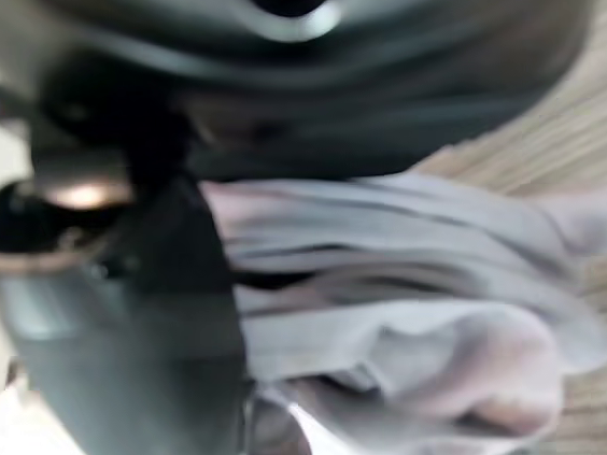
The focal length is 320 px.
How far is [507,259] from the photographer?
11.0 centimetres

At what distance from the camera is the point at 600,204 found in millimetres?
140

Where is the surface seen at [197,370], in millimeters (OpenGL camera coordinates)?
(-20, -27, -59)

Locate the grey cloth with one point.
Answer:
[401,301]

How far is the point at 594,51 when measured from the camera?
0.651 metres

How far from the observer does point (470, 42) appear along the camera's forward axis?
56 millimetres

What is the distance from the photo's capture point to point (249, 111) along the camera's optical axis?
59 mm

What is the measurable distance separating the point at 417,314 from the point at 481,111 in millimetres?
57

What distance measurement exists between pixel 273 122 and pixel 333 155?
0.020 meters

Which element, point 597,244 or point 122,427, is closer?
point 122,427

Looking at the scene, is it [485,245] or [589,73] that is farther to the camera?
[589,73]

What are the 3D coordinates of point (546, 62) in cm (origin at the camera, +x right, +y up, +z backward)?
(4.8, 3.3, -6.5)

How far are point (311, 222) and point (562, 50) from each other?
0.065 m

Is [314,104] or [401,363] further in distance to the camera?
[401,363]

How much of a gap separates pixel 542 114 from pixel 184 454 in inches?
35.04

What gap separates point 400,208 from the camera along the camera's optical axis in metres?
0.097

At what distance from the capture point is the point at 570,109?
66.4 cm

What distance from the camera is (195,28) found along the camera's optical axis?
4.8 cm
